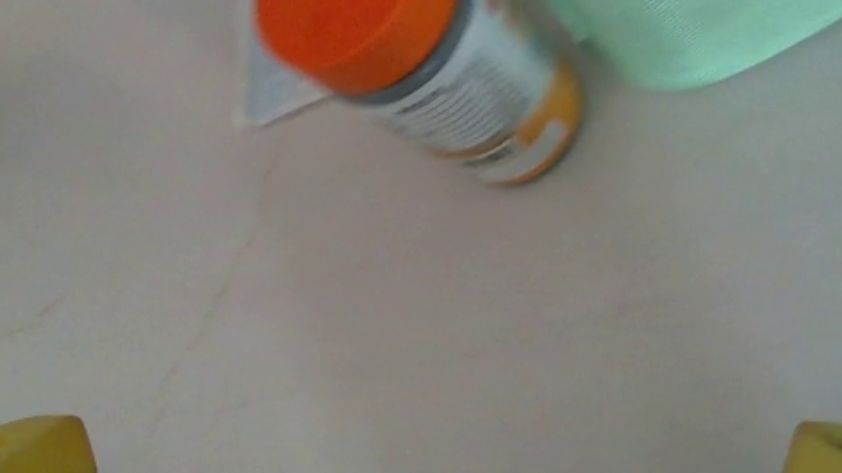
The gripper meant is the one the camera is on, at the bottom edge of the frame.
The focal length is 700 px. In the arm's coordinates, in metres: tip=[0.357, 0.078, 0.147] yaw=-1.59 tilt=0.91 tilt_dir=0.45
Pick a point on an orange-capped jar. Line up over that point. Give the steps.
Orange-capped jar: at (404, 41)
Spot straight below the gripper: (665, 443)
Error right in the picture ≈ -0.029 m
Error up in the picture ≈ 0.088 m
Picture right, in the arm's axes = (cos(yaw), sin(yaw)) = (cos(-1.59), sin(-1.59)) = (-0.019, -1.000)
Picture up, in the arm's axes = (-sin(yaw), cos(yaw)) = (1.000, -0.019)
Move = error right × picture right + error up × picture up = -0.029 × (-0.019, -1.000) + 0.088 × (1.000, -0.019) = (0.089, 0.027) m
New position = tip + move = (0.357, 0.078) + (0.089, 0.027) = (0.446, 0.105) m
Length of the move = √(0.089² + 0.027²) = 0.093 m
Lined up before the move (within 0.02 m)? 0.093 ≥ 0.02, so no
